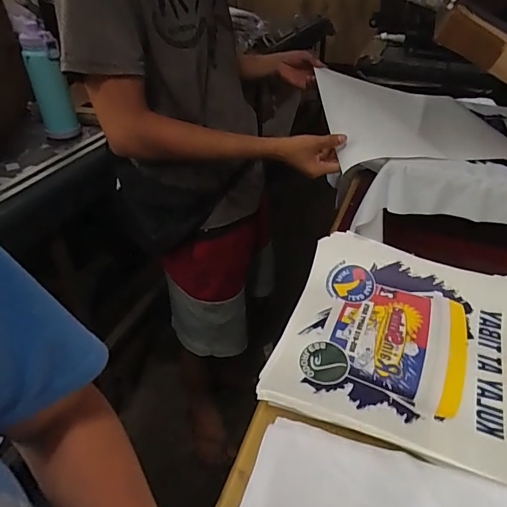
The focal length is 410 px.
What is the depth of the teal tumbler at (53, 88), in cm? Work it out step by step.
Opposite edges: (31, 24), (65, 140)
Physical size ≈ 30.2 cm
Size in the image = √((65 − 31)² + (140 − 24)²) = 121 px
Distance = focal length × physical size / size in the image = 410 × 30.2 / 121 = 102.3 cm
